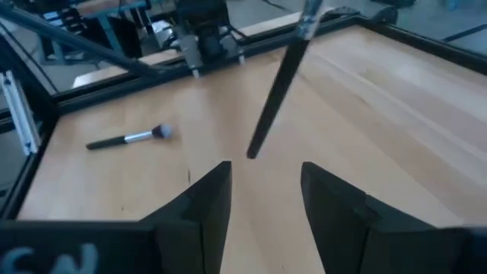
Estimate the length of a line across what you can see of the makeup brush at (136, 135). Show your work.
Actual span ≈ 13.5 cm
Endpoints: (92, 142), (171, 130)
Apparent span = √((171 − 92)² + (142 − 130)²) = 80 px
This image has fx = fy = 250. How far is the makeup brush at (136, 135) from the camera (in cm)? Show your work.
Depth = focal length × actual span ÷ apparent span = 250 × 13.5 ÷ 80 = 42.2 cm
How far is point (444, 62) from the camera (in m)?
0.451
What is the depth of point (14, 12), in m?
0.379
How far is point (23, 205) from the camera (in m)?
0.336
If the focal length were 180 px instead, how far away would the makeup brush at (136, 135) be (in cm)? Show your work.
Depth = focal length × actual span ÷ apparent span = 180 × 13.5 ÷ 80 = 30.4 cm
